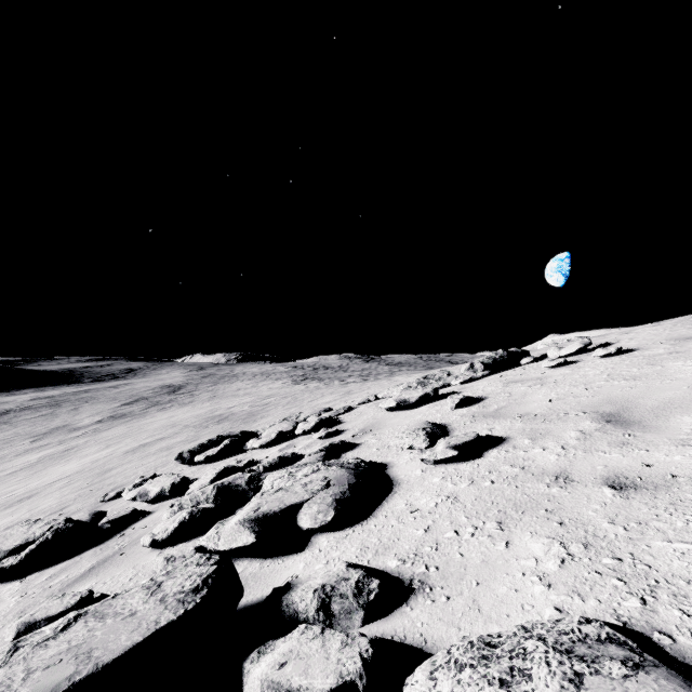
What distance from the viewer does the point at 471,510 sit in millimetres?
2631

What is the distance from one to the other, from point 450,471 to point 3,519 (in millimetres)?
12280

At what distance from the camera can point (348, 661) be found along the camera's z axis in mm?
1509

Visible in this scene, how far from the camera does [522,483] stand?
9.15ft

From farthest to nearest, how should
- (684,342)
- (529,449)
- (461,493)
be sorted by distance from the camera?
(684,342), (529,449), (461,493)

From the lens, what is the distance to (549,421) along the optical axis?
4.02m

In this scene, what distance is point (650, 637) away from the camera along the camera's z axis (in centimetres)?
133

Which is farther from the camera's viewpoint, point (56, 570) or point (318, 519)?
point (56, 570)

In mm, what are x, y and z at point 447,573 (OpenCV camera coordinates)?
(598, 1346, 2047)

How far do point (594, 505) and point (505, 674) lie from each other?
143 centimetres

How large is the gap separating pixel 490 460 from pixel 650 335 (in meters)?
6.90

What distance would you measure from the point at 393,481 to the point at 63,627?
2753 millimetres

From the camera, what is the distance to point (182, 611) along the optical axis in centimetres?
189

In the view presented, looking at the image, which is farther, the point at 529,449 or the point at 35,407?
the point at 35,407

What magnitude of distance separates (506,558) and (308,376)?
5353 cm

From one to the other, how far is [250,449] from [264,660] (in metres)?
7.41

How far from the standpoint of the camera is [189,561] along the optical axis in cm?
234

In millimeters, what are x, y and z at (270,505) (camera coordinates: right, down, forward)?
(-718, 1523, 3305)

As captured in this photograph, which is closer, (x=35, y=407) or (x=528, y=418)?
(x=528, y=418)

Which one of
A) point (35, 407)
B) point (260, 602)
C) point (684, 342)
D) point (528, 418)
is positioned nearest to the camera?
point (260, 602)

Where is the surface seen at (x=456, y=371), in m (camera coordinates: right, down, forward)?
(3.10, 0.71, 9.68)

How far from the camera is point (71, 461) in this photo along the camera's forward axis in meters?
17.2

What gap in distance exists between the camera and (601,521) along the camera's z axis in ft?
6.73
